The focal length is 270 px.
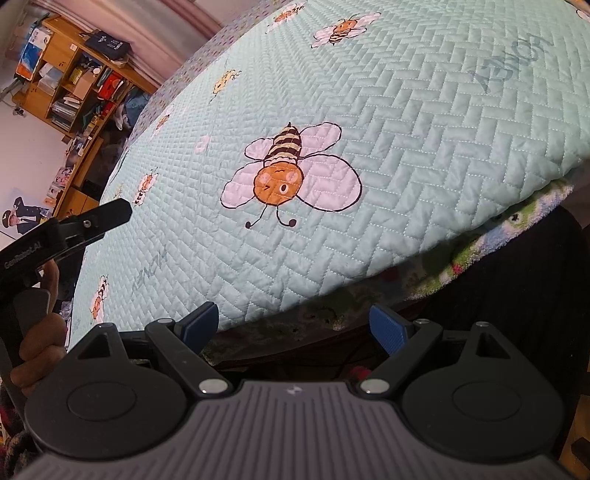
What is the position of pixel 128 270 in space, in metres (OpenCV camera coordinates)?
(-0.340, 0.061, 0.481)

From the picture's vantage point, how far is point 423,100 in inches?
8.51

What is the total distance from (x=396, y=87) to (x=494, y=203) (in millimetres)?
161

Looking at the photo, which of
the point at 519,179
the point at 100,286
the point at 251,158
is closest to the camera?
the point at 519,179

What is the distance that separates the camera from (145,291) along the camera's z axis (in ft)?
1.316

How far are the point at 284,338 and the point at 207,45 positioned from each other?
161.2 centimetres

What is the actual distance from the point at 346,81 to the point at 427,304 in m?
0.266

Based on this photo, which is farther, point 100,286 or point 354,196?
point 100,286

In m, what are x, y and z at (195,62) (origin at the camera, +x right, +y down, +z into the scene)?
(-0.525, -0.921, 1.141)

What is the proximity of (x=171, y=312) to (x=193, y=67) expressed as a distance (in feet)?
4.031

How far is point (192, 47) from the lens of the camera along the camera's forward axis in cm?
190.1

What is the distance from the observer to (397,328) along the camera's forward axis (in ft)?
0.325

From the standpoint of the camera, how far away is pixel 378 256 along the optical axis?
200 millimetres

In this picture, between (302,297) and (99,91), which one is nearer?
(302,297)

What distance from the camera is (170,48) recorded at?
5.984ft

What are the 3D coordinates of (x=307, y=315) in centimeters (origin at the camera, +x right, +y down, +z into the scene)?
(1.0, 7.0, 25.0)

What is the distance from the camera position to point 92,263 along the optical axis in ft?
2.445

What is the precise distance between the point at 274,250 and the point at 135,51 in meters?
2.728

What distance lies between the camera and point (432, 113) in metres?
0.205

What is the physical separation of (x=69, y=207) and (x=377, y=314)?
82.62 inches

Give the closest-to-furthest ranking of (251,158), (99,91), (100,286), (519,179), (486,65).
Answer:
(519,179)
(486,65)
(251,158)
(100,286)
(99,91)

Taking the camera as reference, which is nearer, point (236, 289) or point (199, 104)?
point (236, 289)

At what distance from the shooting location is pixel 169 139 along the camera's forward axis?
669 mm
